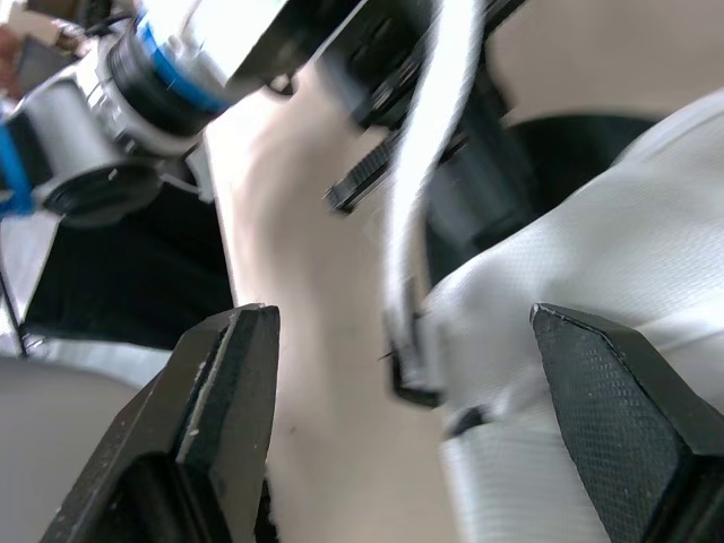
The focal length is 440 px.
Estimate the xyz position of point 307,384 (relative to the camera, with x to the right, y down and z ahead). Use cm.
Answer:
(-2.2, 4.4, 17.7)

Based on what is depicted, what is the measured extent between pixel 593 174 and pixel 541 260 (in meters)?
0.032

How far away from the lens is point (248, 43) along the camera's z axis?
4.53 inches

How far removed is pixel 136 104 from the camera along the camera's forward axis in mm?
206

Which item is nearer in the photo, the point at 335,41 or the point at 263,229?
the point at 335,41

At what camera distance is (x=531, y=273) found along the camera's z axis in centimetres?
10.4

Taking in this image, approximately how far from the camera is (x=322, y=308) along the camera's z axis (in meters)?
0.181

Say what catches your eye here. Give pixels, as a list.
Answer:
- loose white strap [437, 147]

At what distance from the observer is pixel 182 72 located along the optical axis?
0.625ft

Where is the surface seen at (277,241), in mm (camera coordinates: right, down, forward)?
(-42, -16, 218)

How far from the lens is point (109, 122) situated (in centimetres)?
21.4

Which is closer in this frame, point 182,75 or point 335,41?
point 335,41

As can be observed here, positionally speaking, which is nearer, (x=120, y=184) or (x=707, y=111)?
(x=707, y=111)

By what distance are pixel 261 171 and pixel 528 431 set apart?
0.650ft

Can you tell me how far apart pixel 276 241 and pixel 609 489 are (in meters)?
0.175

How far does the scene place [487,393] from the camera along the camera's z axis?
0.335 ft

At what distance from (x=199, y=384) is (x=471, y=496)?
6.0 cm

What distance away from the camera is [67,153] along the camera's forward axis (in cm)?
21.6
